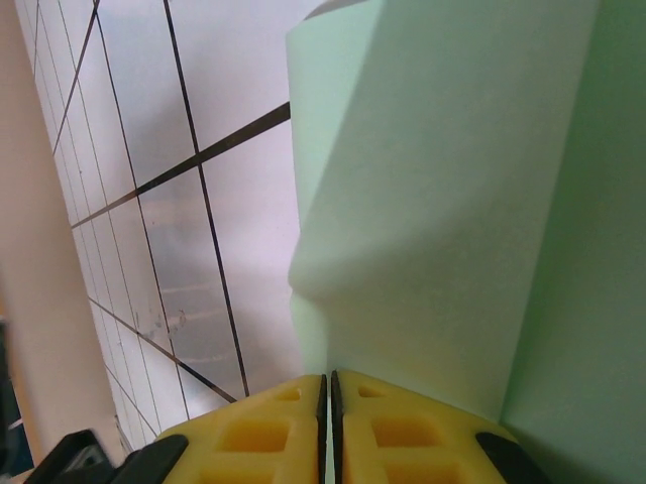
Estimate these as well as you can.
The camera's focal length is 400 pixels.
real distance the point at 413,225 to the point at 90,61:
0.266m
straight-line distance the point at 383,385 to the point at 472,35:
0.064m
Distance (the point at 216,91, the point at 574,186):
0.105m
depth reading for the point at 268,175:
0.109m
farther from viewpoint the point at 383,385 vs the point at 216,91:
the point at 216,91
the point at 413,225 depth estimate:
0.071m
